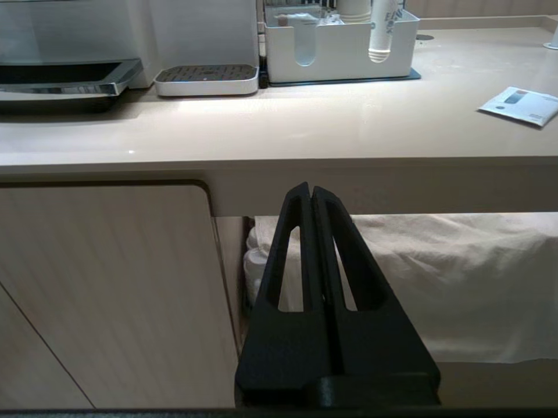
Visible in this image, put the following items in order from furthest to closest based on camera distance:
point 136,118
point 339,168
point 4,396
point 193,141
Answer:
point 4,396 > point 136,118 > point 193,141 > point 339,168

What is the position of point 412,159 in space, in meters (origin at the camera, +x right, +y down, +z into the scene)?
(0.178, -0.066, 0.505)

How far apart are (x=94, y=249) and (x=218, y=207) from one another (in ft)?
0.729

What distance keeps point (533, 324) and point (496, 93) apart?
1.636 ft

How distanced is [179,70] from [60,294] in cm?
47.3

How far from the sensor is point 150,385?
90.2cm

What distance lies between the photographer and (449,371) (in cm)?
86.1

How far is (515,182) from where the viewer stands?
52.4 cm

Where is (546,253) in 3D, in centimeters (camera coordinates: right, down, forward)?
(55.0, 9.3, 77.3)

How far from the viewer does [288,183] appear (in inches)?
20.91

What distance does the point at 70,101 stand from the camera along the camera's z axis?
64.4 cm

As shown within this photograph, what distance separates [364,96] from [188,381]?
2.434ft

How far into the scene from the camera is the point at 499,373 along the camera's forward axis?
0.867 metres

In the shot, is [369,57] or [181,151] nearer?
[181,151]

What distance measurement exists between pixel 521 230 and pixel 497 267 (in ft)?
0.309

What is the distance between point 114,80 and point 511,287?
2.835 ft

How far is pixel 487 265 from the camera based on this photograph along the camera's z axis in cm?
79.2

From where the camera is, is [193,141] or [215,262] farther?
[215,262]

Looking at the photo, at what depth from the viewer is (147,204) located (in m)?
0.552

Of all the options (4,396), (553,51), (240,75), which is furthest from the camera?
(4,396)

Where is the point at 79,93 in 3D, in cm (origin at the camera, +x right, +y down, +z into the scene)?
(-31.7, -18.3, 59.9)

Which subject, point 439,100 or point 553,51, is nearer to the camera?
point 439,100

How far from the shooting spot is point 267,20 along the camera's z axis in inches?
26.59
